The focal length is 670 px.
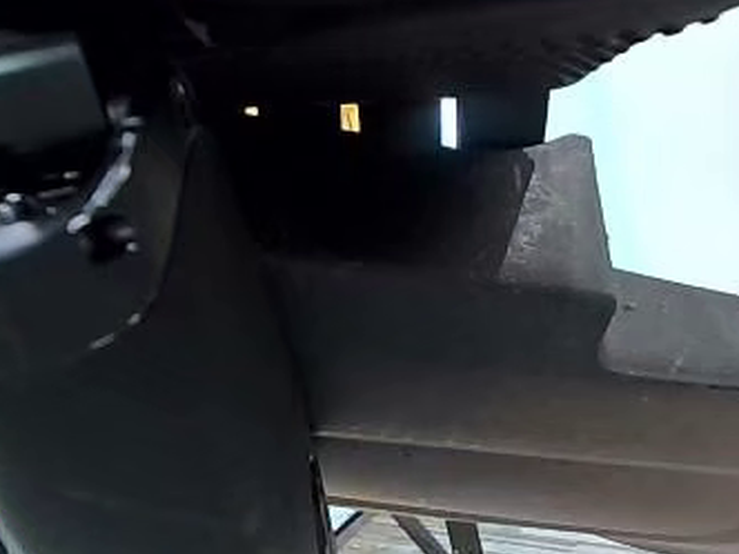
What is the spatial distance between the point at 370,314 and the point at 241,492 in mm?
26

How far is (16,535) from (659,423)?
8.6cm

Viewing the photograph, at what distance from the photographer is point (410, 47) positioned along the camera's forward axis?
0.202 ft

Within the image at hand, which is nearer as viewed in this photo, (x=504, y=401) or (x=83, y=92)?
(x=83, y=92)

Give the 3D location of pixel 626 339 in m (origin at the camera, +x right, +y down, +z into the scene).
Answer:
(0.036, 0.009, 0.098)

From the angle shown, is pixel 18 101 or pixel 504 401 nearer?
pixel 18 101

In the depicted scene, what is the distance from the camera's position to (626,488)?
0.11 metres

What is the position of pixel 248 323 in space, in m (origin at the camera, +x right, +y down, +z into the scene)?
(-0.012, 0.005, 0.067)

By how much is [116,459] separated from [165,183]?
0.03 metres

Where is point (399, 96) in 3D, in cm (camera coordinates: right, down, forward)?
(0.3, -1.9, 7.2)

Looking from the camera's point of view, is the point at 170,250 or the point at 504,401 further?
the point at 504,401

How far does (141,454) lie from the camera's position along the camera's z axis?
64 millimetres

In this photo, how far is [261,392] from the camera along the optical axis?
0.229 ft

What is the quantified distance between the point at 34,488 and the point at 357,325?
39 mm

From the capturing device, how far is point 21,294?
0.05 metres

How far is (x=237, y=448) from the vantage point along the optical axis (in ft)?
0.23

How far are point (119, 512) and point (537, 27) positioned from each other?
61 millimetres

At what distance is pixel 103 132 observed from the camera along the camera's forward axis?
0.180ft

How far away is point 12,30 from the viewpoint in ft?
0.18

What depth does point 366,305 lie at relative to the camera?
0.08m

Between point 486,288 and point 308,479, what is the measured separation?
34mm
